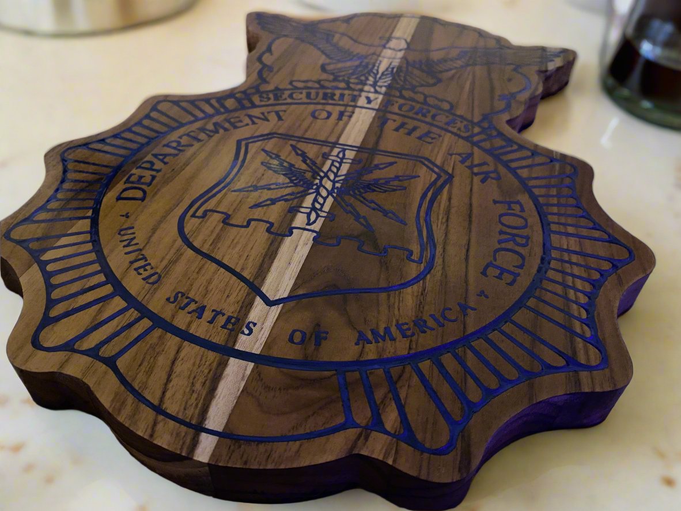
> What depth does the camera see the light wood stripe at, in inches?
22 inches
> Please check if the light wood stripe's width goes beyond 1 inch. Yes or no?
No
